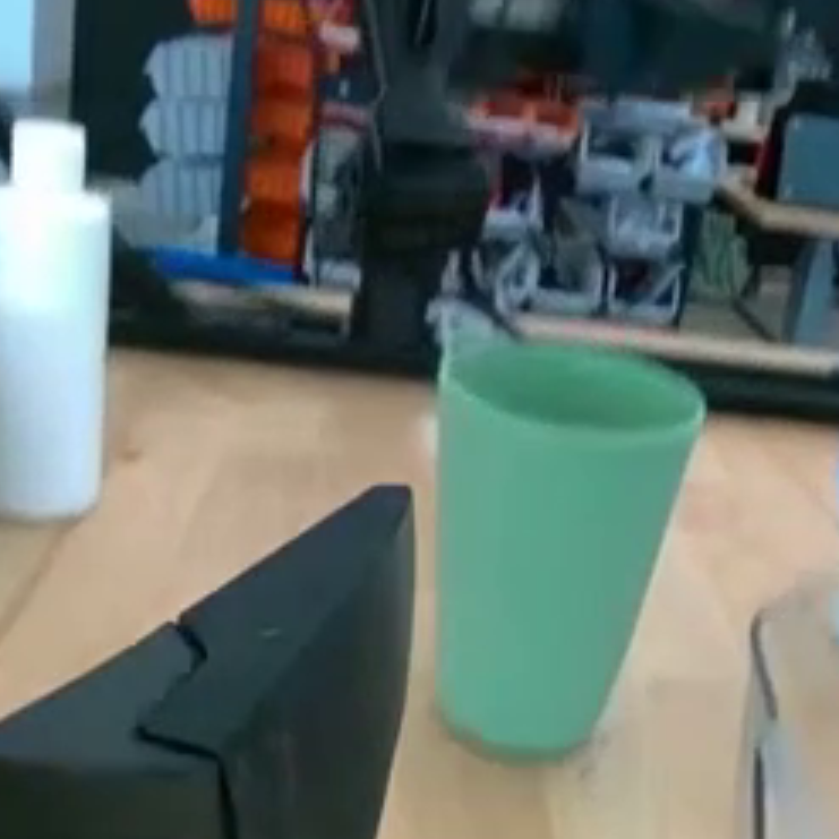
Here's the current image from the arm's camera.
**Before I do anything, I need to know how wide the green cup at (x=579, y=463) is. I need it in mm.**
69 mm

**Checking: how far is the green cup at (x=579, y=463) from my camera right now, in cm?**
32.2 cm

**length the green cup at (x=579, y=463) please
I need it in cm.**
13.6 cm

